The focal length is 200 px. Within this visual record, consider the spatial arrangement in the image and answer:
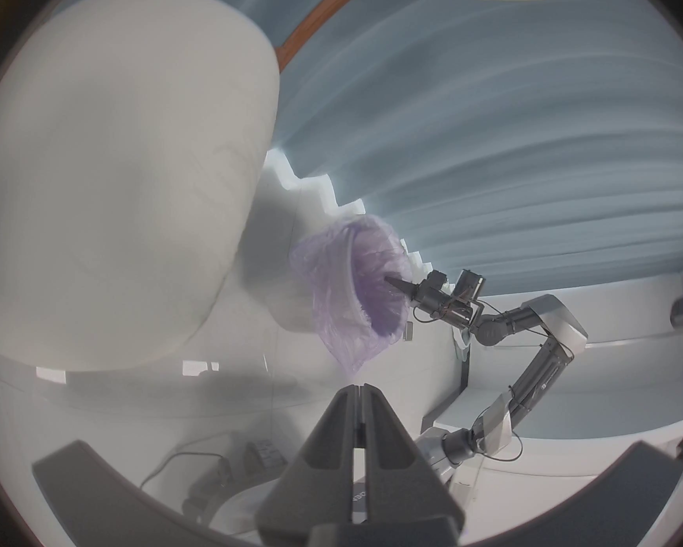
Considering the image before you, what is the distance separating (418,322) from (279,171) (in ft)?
3.753

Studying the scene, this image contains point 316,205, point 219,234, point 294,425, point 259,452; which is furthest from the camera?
point 316,205

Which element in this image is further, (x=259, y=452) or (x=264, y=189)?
(x=264, y=189)

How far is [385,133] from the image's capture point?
49.6cm

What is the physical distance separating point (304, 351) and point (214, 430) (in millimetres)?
350

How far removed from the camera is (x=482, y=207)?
2.339 feet

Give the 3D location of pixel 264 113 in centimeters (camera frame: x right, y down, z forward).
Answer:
(-6.6, -13.4, 14.1)

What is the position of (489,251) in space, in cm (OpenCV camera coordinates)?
(87.3, -14.2, 102.4)

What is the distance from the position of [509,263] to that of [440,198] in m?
0.880

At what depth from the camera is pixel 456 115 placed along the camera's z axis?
0.418 m

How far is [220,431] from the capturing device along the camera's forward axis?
396mm

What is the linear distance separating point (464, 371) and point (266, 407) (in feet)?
7.350

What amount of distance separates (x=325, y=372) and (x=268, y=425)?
26.2 cm

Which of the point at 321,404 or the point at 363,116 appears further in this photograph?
the point at 321,404

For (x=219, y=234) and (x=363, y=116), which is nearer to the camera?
(x=219, y=234)

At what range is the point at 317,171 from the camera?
64.6cm

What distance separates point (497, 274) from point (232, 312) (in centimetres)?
169.7

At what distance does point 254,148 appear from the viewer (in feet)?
0.432

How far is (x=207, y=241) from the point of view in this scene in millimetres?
104

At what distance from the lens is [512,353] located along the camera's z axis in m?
1.597

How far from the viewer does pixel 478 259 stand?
115.0 cm

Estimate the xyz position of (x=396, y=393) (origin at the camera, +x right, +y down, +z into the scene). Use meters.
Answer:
(0.291, 0.644, 0.966)

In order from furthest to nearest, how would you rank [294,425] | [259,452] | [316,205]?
[316,205] → [294,425] → [259,452]
